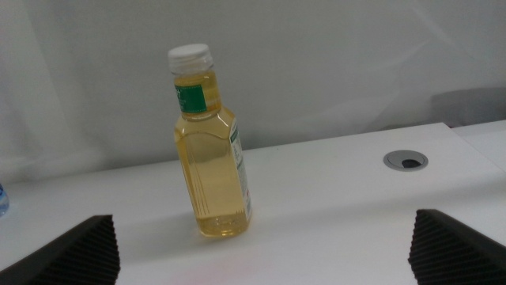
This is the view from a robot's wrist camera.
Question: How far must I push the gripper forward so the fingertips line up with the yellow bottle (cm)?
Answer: 21.6 centimetres

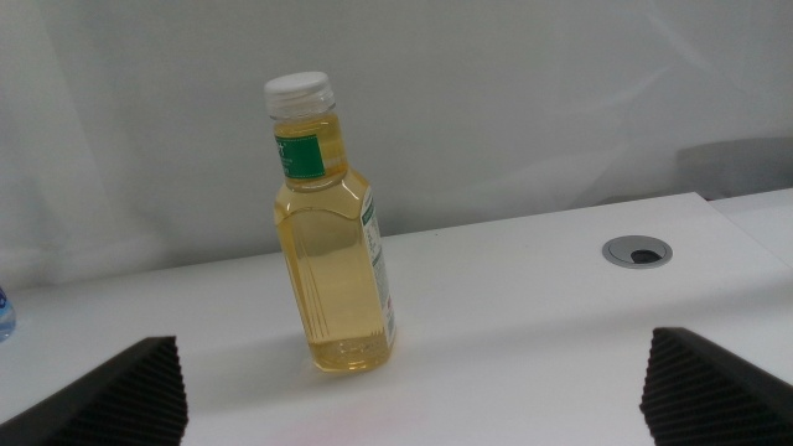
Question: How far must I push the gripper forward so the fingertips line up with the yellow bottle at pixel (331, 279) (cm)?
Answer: 22.1 centimetres

